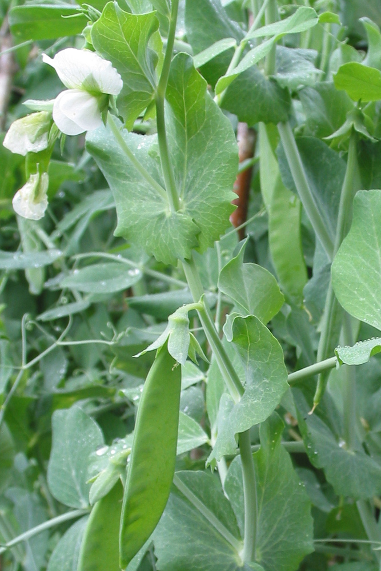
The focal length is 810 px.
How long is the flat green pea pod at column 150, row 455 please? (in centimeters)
I make the flat green pea pod at column 150, row 455 about 7.8 cm.
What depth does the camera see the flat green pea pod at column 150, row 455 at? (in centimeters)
Its depth is about 27.2 cm.
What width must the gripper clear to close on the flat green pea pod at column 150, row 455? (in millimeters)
Approximately 15 mm.
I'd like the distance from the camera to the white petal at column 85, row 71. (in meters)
The depth is 0.273 m.
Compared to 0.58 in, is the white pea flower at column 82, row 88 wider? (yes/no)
Yes.
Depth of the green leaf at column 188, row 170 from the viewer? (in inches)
About 12.5 in.
